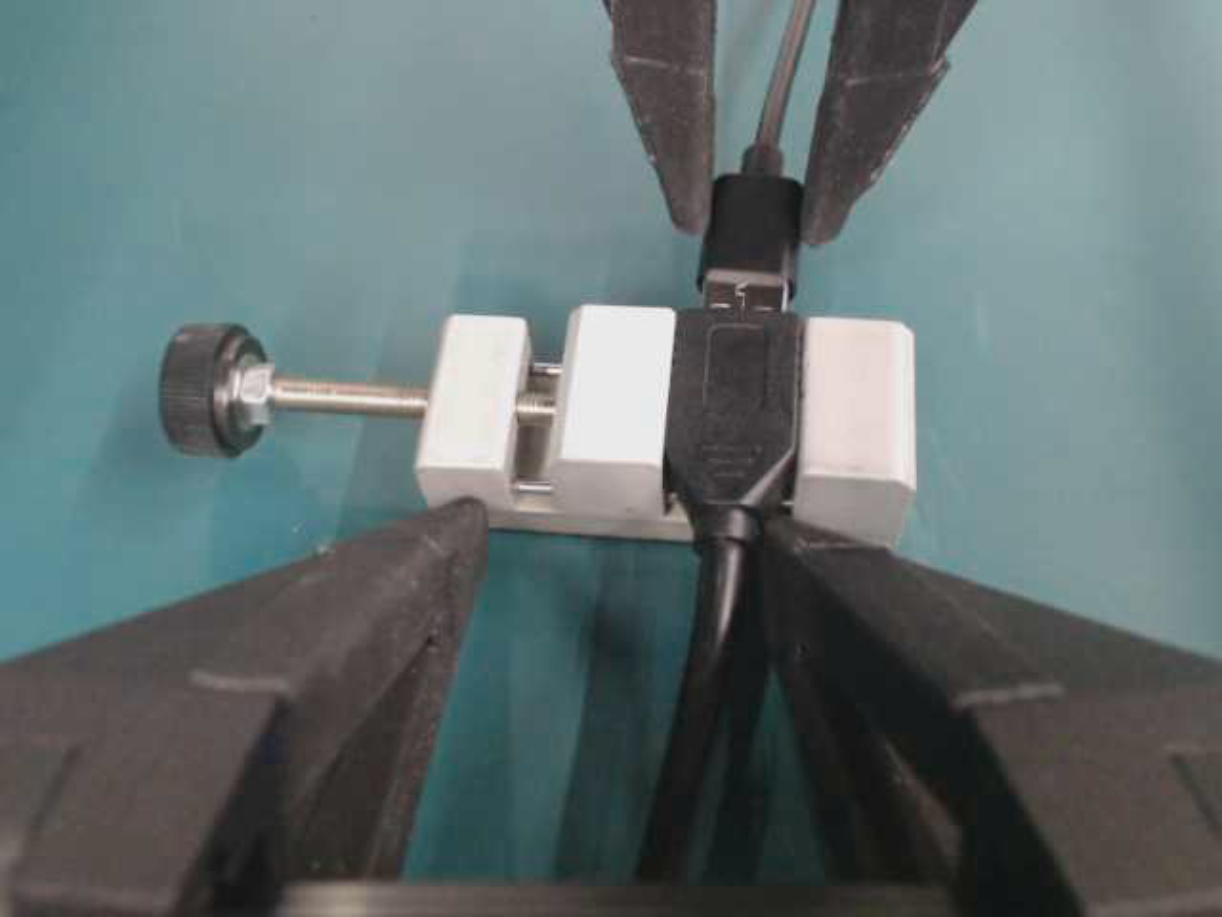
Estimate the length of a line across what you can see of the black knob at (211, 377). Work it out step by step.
True size ≈ 1.5 cm
Edge pixels: (206, 453), (216, 325)
Size in the image = sqrt((216 - 206)^2 + (453 - 325)^2) = 128 px
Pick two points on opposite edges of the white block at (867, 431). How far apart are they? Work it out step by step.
True size ≈ 1.4 cm
Edge pixels: (801, 427), (915, 435)
Size in the image = sqrt((915 - 801)^2 + (435 - 427)^2) = 114 px
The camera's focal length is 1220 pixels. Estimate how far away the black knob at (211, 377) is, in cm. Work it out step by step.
Depth = focal length * true size / size in the image = 1220 * 1.5 / 128 = 14.3 cm
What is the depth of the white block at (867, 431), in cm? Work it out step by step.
Depth = focal length * true size / size in the image = 1220 * 1.4 / 114 = 15.0 cm
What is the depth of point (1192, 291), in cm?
17.1
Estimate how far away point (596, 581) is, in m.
0.154
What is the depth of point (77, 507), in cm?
16.4
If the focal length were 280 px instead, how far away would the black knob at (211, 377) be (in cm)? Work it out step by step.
Depth = focal length * true size / size in the image = 280 * 1.5 / 128 = 3.3 cm
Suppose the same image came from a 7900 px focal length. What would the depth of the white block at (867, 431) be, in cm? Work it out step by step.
Depth = focal length * true size / size in the image = 7900 * 1.4 / 114 = 97.0 cm
